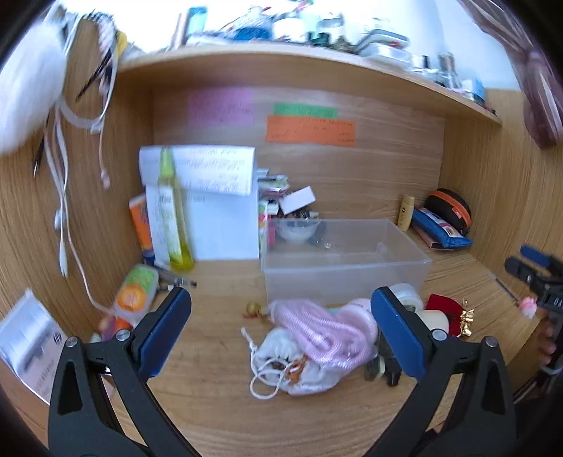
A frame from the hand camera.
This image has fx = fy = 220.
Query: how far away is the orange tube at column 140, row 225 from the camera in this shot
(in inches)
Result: 12.9
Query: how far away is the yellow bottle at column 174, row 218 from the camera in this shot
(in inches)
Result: 12.4
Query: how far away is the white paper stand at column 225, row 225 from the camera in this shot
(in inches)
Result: 14.8
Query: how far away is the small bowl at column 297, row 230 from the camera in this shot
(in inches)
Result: 16.2
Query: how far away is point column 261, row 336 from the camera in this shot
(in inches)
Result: 9.6
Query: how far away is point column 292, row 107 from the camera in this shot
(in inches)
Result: 16.2
